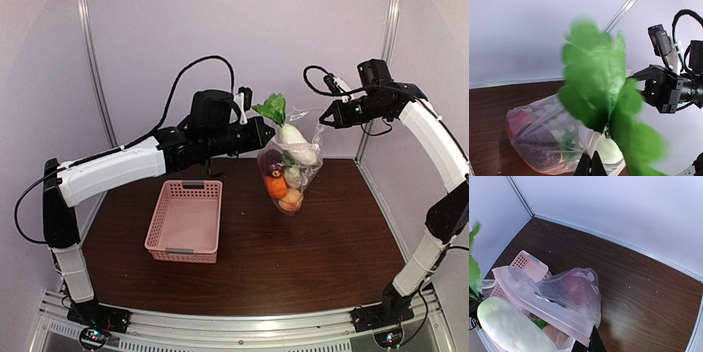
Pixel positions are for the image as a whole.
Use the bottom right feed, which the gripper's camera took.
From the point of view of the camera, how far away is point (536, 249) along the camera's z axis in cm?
63.1

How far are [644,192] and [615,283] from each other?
13.34 inches

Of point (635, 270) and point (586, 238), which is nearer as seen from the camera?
point (635, 270)

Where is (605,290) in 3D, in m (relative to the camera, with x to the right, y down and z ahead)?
(0.067, 0.105, 0.461)

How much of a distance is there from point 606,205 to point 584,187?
11.3cm

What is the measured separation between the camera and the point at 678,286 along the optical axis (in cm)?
40.5

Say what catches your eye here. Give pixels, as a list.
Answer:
- zipper strip [542, 305]

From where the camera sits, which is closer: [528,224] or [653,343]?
[653,343]

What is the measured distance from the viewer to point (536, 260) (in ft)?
1.597

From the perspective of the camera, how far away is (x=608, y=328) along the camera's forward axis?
39.2 centimetres

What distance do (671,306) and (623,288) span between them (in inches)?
8.15

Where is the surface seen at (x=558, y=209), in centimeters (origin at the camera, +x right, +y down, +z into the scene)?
(-16.0, -29.7, 62.8)

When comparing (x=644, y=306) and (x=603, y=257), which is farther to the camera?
(x=603, y=257)

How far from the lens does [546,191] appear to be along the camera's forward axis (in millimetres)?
548

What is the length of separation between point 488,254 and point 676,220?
1.019m

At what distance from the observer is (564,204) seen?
57.6 cm

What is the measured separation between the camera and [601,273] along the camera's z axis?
0.499 meters

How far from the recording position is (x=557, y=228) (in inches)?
26.83
